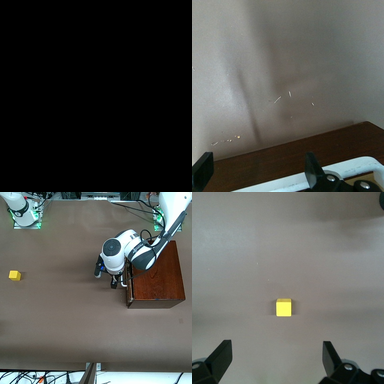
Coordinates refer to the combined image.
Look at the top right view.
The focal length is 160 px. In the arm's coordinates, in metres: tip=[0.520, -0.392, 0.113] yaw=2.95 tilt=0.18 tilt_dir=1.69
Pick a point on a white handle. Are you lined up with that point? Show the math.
White handle: at (363, 167)
Going straight down, the gripper lands at: (258, 115)
Offset right in the picture ~ 0.104 m
Offset up in the picture ~ -0.006 m
Picture right, in the arm's axes = (cos(yaw), sin(yaw)) = (cos(2.95), sin(2.95)) = (-0.982, 0.190)
Picture up, in the arm's axes = (-sin(yaw), cos(yaw)) = (-0.190, -0.982)
Move = offset right * picture right + offset up * picture up = 0.104 * (-0.982, 0.190) + (-0.006) * (-0.190, -0.982) = (-0.101, 0.026) m
New position = tip + move = (0.520, -0.392) + (-0.101, 0.026) = (0.419, -0.366) m
Distance to move = sqrt((-0.101)**2 + 0.026**2) = 0.104 m
Lined up (within 0.02 m)? 0.104 >= 0.02, so no
